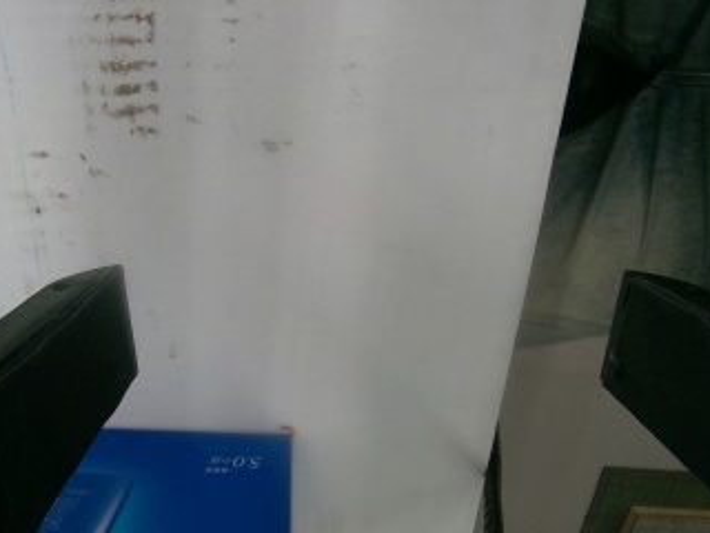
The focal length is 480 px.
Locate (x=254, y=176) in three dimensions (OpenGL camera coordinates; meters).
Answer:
(-0.057, 0.050, -0.267)

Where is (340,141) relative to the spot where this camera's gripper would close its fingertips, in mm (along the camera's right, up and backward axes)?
(-10, 77, -152)

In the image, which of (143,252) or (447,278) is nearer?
(143,252)

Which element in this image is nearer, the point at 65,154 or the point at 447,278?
the point at 65,154

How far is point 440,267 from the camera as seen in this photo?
0.297m

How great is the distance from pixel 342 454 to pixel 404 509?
70mm

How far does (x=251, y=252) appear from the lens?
0.922 feet

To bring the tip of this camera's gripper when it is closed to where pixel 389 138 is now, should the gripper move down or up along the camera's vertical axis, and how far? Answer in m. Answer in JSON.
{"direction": "up", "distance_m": 0.078}

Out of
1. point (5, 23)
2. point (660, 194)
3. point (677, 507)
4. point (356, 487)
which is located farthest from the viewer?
point (677, 507)

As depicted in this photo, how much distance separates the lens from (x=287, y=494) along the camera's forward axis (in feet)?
0.914

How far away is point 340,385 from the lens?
1.037 ft

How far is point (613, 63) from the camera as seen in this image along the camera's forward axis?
481mm

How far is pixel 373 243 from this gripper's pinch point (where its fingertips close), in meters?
0.175

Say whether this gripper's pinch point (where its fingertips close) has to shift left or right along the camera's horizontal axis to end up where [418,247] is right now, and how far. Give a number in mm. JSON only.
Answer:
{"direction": "right", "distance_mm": 36}

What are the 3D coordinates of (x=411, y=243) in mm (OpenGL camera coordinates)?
(33, 14, -290)

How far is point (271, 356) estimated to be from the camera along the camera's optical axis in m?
0.304

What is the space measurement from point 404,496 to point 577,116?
1.328ft

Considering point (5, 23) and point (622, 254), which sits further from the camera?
point (622, 254)

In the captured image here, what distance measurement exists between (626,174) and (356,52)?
28.6cm

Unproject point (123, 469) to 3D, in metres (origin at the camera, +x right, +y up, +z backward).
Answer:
(-0.139, -0.122, -0.278)

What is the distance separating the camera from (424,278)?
298mm

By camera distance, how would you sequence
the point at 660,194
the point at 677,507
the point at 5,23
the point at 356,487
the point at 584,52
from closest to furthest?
the point at 5,23
the point at 356,487
the point at 660,194
the point at 584,52
the point at 677,507

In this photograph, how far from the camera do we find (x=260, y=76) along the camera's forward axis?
0.251 metres

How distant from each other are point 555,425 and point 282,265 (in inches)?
41.38

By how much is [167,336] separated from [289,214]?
109 millimetres

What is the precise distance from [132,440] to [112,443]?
0.012 meters

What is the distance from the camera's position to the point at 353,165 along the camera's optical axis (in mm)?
271
